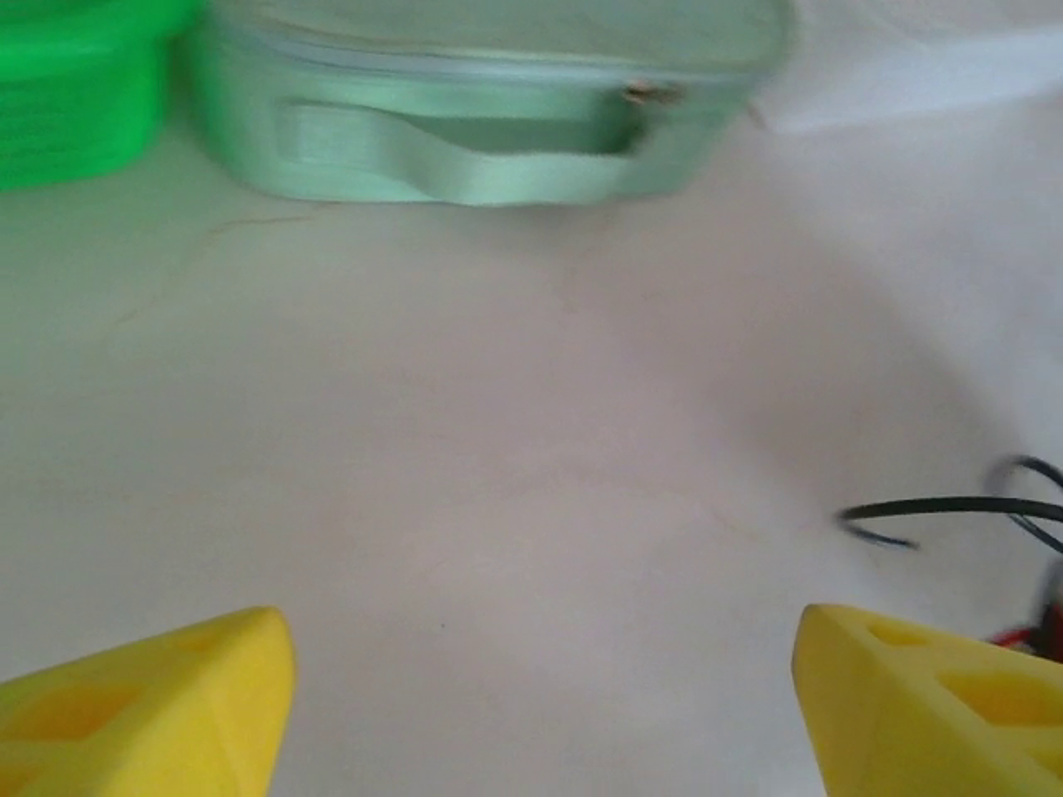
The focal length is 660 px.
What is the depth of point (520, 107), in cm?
25.4
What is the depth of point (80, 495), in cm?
22.4
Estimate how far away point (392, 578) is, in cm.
24.4
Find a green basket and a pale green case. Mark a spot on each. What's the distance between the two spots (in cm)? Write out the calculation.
Green basket: pixel (83, 62), depth ~ 18.3 cm
Pale green case: pixel (359, 100), depth ~ 23.5 cm
Offset in the image plane ~ 6.6 cm
Depth offset = 23.5 - 18.3 = 5.2 cm
Straight-line distance = sqrt(offset in the image plane**2 + depth offset**2) = sqrt(6.6**2 + 5.2**2) = 8.4 cm
